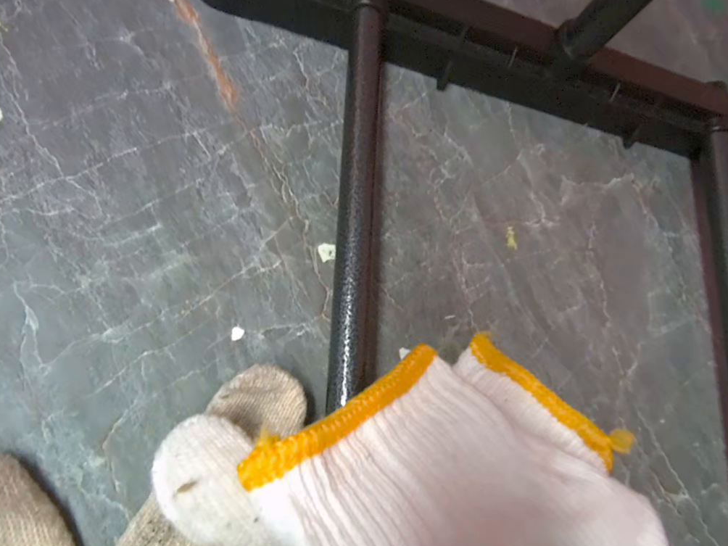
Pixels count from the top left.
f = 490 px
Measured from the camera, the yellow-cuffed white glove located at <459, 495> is 5.0 in away.
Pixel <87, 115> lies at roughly 6.6 in from the camera.
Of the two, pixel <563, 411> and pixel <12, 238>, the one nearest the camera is pixel <12, 238>.
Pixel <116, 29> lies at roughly 7.1 in from the camera.
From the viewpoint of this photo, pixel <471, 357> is 7.1 in away.
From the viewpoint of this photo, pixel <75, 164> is 6.4 in away.
